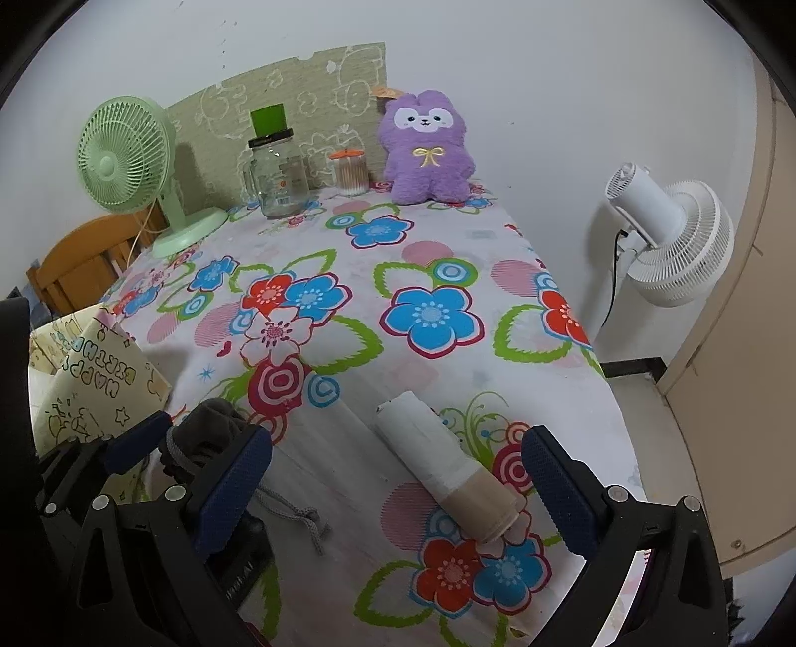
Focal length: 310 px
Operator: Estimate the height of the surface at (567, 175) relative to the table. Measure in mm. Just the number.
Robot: 18
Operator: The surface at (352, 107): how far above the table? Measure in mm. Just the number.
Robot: 155
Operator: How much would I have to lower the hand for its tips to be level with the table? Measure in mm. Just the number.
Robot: 43
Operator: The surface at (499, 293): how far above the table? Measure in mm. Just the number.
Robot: 0
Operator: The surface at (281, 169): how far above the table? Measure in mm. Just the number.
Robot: 80
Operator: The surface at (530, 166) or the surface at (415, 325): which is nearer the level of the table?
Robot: surface at (415, 325)
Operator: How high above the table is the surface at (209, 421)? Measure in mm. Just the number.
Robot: 36
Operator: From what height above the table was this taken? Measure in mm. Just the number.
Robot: 161
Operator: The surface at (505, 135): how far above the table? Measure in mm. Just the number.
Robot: 90
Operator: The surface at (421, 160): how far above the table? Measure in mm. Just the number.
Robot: 66
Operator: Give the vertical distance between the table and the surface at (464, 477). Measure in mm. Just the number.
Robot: 15
